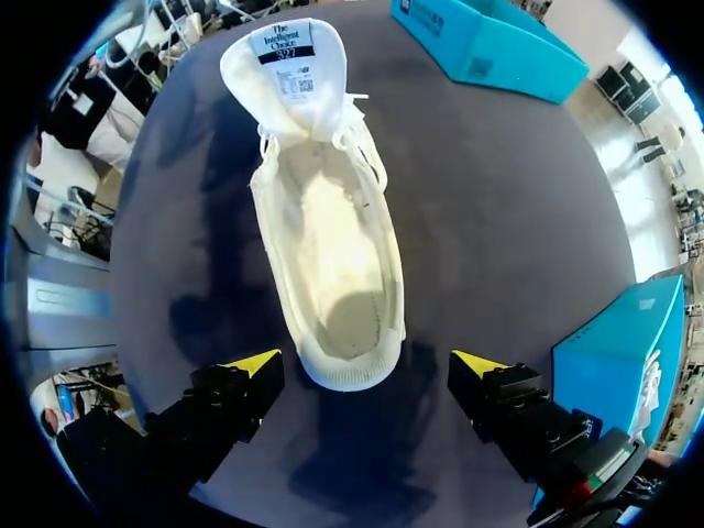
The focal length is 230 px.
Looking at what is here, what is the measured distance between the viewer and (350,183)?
208 mm

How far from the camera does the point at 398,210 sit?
22.5cm

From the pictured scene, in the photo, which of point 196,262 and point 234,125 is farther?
point 234,125

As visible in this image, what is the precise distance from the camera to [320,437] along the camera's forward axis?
0.632 feet

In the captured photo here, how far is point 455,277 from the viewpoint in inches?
8.54

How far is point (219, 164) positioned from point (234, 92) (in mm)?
191

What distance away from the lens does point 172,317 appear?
206mm

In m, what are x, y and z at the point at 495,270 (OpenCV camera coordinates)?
(0.135, 0.000, 0.218)

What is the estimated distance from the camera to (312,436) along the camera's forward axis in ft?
0.632

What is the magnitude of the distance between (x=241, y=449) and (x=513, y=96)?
0.670 meters

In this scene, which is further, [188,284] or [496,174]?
[496,174]

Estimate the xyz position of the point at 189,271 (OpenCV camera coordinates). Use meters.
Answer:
(-0.209, 0.001, 0.214)

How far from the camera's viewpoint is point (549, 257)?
0.222 m

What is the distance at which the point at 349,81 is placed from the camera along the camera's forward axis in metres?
0.253

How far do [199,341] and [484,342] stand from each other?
311 millimetres

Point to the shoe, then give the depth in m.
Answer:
[331, 242], 0.207 m

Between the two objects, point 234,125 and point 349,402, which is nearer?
point 349,402

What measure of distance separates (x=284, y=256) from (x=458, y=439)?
0.835 feet
